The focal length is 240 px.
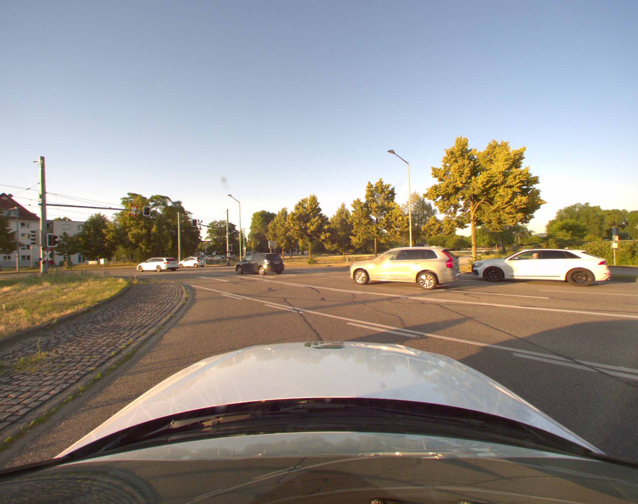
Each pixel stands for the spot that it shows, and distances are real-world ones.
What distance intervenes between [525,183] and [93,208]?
34260 mm

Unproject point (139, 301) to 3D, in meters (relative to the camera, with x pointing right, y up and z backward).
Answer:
(-5.52, -1.50, -7.60)

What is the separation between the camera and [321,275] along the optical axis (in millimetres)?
16603

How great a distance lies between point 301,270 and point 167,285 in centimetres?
1265

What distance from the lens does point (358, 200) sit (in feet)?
82.3

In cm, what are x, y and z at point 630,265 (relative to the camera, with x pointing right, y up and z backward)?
(2128, -92, -1649)

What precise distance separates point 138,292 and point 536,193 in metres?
24.3

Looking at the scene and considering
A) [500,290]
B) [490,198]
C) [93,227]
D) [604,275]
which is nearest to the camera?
[500,290]

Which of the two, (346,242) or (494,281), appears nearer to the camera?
(494,281)

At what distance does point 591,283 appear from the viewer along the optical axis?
10.2 metres

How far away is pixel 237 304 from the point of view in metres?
7.37

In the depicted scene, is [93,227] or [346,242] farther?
[93,227]

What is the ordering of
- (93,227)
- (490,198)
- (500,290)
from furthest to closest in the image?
(93,227) → (490,198) → (500,290)

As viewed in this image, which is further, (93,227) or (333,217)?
(93,227)

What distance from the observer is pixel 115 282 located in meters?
12.3

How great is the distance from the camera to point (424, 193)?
21.1 metres

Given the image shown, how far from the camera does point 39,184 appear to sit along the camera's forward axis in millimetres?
18148

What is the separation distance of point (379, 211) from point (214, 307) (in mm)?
20952

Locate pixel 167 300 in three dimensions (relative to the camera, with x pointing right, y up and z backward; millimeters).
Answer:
(-4839, -1516, -7882)

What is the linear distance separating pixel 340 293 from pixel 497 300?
496 centimetres

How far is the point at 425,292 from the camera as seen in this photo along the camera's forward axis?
9047mm

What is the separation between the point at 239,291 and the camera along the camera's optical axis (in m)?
10.1

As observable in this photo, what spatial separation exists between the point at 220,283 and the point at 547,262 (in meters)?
15.8
